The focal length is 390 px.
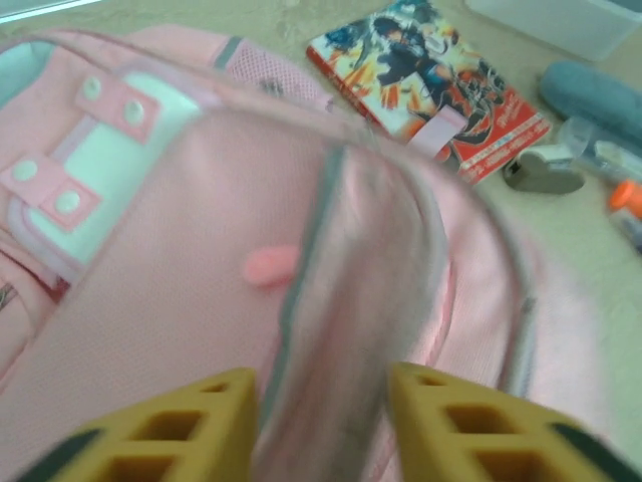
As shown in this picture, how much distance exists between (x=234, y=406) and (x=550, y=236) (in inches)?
13.95

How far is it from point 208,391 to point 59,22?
41.7 cm

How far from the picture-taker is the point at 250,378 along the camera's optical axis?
0.09 meters

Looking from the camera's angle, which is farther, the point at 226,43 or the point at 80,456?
the point at 226,43

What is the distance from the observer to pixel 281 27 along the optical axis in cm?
39.6

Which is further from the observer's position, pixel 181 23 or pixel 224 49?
pixel 181 23

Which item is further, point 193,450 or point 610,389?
point 610,389

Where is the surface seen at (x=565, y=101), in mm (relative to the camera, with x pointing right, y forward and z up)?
(250, 389, 137)

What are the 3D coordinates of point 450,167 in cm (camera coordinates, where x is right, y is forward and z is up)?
(11.5, 33.6, 6.1)

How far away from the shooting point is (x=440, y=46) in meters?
0.40

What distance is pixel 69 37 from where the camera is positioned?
253mm

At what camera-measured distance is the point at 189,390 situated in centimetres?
7.9

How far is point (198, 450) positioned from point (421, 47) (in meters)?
0.42

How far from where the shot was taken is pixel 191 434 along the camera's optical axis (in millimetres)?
74

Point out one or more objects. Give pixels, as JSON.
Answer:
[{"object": "pink backpack", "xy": [201, 260]}]

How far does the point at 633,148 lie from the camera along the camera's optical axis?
38.2cm

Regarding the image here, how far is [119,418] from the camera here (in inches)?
2.71

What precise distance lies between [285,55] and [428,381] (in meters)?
0.37
